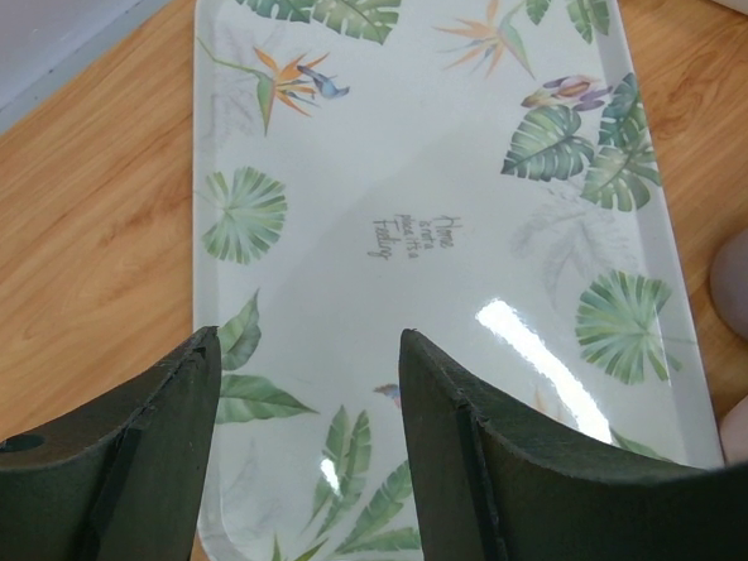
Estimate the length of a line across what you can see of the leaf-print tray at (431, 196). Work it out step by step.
Actual size ~ 31.1 cm
Edges: (195, 274), (677, 262)
Size in the image = sqrt((677 - 195)**2 + (274 - 262)**2) = 482 px
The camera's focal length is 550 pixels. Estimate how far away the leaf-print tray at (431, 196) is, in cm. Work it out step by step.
Depth = focal length * actual size / size in the image = 550 * 31.1 / 482 = 35.5 cm
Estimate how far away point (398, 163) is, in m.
0.383
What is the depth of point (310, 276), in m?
0.369
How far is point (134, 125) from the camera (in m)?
0.417
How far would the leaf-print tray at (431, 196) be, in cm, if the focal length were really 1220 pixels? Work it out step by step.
Depth = focal length * actual size / size in the image = 1220 * 31.1 / 482 = 78.7 cm
